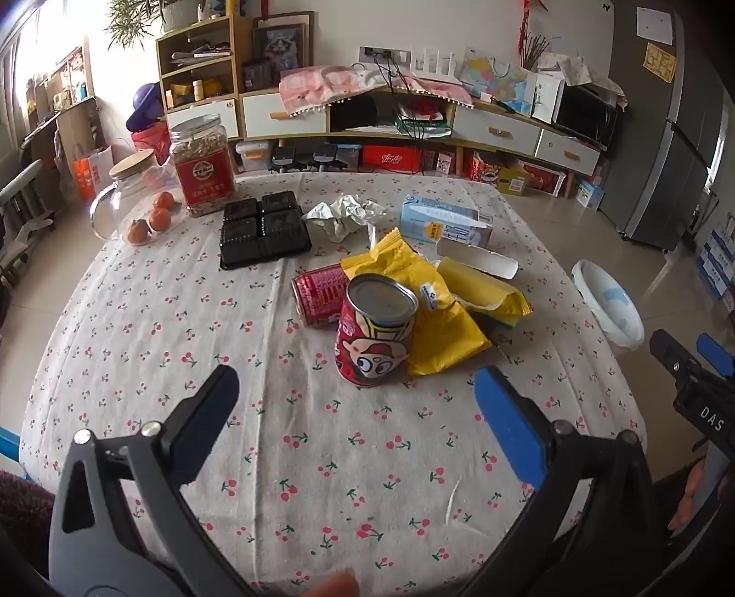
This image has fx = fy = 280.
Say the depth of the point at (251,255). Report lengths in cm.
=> 31.6 cm
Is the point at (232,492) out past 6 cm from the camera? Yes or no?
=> yes
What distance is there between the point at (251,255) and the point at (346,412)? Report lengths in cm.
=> 20.9 cm
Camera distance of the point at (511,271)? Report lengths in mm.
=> 273 mm
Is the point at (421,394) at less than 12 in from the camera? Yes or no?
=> yes
